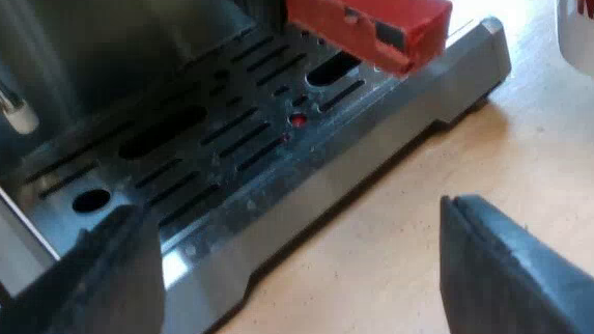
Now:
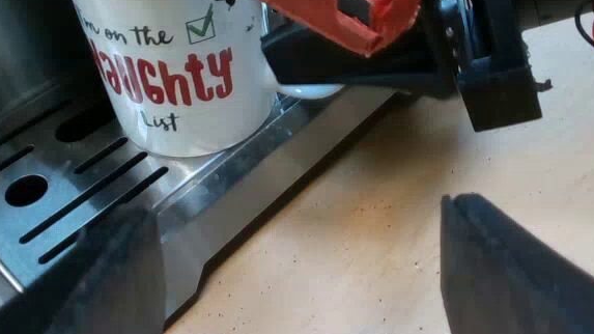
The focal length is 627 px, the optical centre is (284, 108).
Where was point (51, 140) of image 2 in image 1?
[114, 157]
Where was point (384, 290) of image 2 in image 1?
[421, 306]
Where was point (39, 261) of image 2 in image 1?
hidden
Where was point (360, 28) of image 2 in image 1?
[395, 54]
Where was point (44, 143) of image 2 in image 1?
[107, 160]
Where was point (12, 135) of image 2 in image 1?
[80, 152]
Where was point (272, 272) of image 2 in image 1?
[314, 285]
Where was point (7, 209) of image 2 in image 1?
[76, 218]
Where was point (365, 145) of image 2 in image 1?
[404, 168]
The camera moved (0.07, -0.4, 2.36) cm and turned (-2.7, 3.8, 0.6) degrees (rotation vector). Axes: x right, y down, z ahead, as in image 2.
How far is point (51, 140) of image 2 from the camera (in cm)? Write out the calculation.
Match in image 1: (114, 157)
Lens distortion: small
Corrected for the turn = (114, 157) rotated by (2.7, -3.8, -0.6) degrees = (69, 130)
Disparity in x = 69 - 51 = 18 px
Pixels from centre = 69 - 284 = -215 px
Depth = (focal length × move right - pixels from centre × move ahead) / disparity = (627 × 0.07 - (-215) × 2.36) / 18 = (43.89 - (-507.4)) / 18 = 551.29 / 18 = 30.6 cm
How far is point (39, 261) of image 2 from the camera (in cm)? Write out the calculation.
Match in image 1: hidden, so can't triangulate
Depth by eye ≈ 26.4 cm
